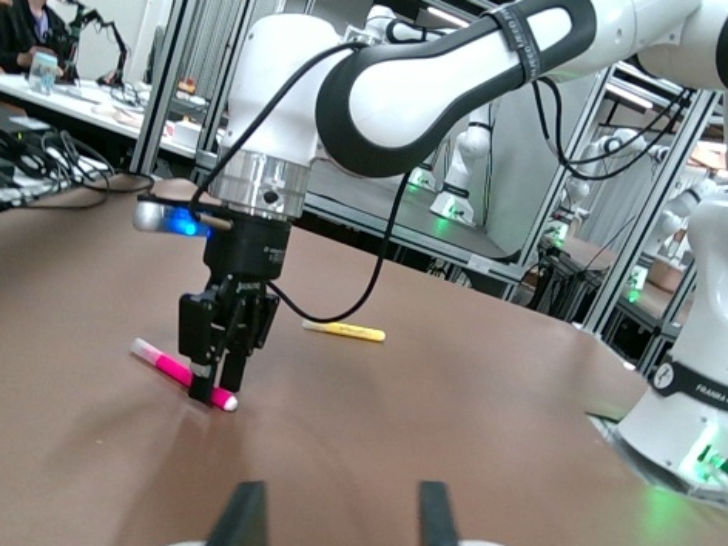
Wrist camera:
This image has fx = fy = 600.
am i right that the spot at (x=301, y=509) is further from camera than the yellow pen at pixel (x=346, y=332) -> nope
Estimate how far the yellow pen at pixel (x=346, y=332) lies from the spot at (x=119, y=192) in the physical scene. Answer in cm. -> roughly 65.3 cm
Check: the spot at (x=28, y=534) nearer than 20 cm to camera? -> nope
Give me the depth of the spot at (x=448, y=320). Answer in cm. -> roughly 124.0 cm
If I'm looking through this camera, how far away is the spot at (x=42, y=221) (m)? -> roughly 0.953 m
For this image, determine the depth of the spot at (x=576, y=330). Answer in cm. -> roughly 159.8 cm
